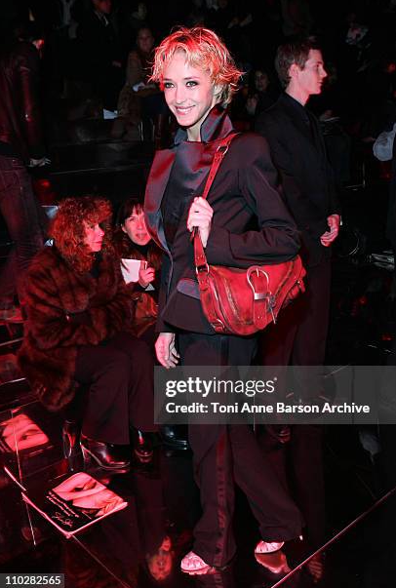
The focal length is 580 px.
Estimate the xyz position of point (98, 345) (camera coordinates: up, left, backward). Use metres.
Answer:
(-0.26, 0.50, -2.93)

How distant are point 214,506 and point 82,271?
138 centimetres

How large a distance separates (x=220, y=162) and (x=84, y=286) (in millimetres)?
1341

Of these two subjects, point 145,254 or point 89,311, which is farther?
point 145,254

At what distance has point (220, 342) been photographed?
1920 millimetres

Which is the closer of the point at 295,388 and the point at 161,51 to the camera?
the point at 161,51

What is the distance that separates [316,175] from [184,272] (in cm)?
138

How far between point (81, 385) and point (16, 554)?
878 millimetres

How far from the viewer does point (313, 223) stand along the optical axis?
2970 mm

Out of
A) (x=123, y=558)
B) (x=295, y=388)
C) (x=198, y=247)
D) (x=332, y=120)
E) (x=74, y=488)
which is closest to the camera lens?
(x=198, y=247)

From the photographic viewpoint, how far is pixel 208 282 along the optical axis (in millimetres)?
1751

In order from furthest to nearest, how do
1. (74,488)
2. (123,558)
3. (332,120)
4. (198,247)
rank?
(332,120)
(74,488)
(123,558)
(198,247)

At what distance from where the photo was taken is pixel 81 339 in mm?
2886

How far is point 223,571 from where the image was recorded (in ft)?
7.10

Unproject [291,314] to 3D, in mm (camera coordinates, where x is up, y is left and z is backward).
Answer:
(-109, -494, -3099)

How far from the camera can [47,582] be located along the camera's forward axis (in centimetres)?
217

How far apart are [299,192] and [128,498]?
1.68 meters

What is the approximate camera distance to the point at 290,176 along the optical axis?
9.47 feet

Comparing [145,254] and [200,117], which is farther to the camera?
[145,254]

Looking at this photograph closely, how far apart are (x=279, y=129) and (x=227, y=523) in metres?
1.86

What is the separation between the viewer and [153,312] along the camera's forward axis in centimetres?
328

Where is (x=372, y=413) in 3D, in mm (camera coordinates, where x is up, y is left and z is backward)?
(-696, -1010, -3387)

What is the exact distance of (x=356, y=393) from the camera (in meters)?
3.56
